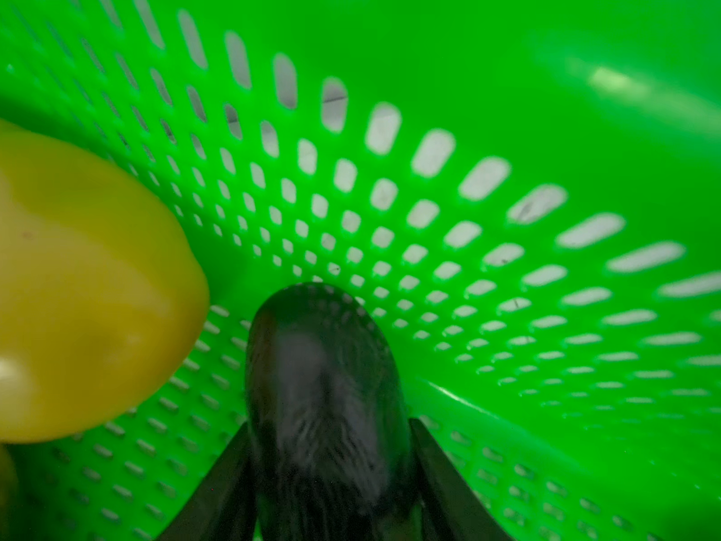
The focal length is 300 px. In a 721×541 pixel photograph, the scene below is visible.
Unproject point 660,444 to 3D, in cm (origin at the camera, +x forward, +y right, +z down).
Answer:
(9.7, 8.4, 4.6)

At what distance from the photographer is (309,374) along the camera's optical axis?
0.231 ft

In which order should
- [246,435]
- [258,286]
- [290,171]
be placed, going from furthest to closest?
[258,286]
[246,435]
[290,171]

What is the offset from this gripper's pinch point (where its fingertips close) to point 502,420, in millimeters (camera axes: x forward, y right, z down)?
(19, 61, 2)

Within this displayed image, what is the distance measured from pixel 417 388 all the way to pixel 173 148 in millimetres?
103

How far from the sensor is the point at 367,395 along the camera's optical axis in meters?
0.073

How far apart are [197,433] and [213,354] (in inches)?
0.96

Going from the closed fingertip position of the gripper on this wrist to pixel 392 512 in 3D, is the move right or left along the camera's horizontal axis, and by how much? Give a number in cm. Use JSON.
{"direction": "right", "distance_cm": 1.8}

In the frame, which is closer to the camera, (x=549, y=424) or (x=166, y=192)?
(x=166, y=192)

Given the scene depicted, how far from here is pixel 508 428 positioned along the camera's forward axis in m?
0.115

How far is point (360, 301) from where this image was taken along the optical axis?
0.089 meters

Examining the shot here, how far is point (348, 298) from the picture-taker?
8.5 cm

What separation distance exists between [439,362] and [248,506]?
0.219ft

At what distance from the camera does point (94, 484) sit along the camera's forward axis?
0.300ft

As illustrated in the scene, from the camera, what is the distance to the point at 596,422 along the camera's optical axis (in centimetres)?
9.9

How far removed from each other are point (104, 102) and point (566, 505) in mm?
176

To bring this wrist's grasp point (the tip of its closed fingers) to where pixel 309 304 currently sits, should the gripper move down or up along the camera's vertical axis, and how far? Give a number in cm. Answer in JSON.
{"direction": "up", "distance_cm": 4.0}

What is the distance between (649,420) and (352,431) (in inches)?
3.12

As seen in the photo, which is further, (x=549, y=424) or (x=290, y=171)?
(x=549, y=424)

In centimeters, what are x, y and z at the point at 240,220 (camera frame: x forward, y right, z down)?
(7.9, -3.3, -1.3)

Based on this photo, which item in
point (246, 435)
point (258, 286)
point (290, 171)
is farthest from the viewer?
point (258, 286)

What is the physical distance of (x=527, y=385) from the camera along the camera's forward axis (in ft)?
0.316

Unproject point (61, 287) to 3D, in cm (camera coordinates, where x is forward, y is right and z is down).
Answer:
(5.5, -6.0, 0.3)

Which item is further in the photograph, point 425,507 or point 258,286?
point 258,286

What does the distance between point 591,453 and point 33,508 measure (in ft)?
0.598

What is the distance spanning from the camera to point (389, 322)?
9.2 cm

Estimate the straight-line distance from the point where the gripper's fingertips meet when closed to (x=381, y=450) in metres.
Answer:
0.031
